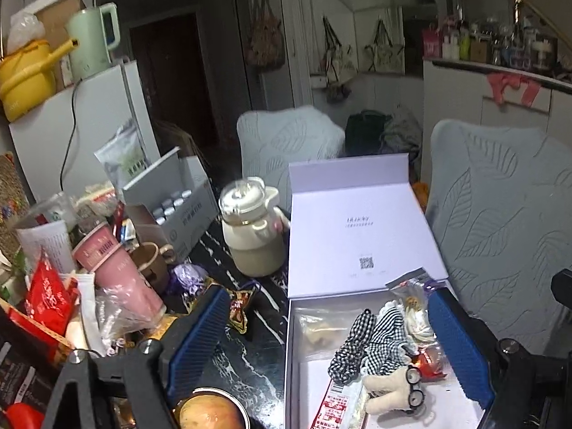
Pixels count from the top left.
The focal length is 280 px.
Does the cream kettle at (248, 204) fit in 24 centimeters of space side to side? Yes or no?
Yes.
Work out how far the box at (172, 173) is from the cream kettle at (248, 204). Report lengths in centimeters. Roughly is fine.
31 centimeters.
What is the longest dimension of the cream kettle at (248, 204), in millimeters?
168 millimeters.
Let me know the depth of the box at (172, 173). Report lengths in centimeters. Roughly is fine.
58 centimeters.
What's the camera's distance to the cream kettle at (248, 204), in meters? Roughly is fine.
0.41 meters.
